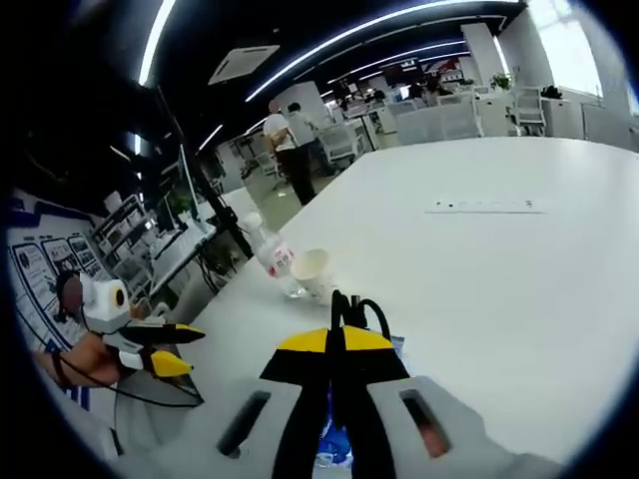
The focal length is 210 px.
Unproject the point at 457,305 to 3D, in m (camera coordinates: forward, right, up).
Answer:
(0.241, 0.178, -0.099)

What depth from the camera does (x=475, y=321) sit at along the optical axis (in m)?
0.21

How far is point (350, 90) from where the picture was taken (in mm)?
2969

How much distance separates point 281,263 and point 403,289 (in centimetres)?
20.6

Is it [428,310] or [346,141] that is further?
[346,141]

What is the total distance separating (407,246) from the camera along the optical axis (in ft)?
1.26

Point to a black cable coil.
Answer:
(351,308)

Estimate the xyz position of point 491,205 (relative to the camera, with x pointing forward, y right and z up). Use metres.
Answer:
(0.360, 0.357, 0.064)

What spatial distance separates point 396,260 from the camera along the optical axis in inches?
14.43

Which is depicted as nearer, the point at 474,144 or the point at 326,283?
the point at 326,283

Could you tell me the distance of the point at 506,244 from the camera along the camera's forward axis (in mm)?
268

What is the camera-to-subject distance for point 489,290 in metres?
0.23

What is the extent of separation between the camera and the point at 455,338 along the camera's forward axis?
0.20m

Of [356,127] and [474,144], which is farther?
[356,127]

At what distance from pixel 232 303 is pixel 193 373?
20.6 cm

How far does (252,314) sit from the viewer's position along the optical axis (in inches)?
15.72

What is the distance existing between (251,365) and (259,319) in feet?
0.34

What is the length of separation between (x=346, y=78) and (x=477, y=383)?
389.8 centimetres
